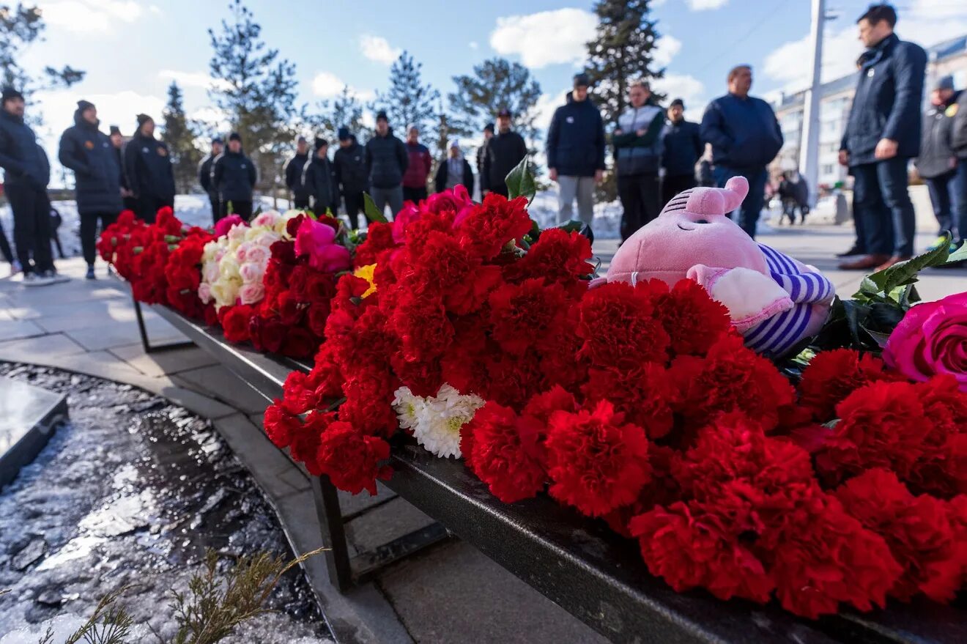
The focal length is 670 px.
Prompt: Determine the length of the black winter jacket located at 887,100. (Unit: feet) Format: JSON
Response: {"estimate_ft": 2.7}

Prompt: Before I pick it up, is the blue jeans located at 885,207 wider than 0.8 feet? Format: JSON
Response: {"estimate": true}

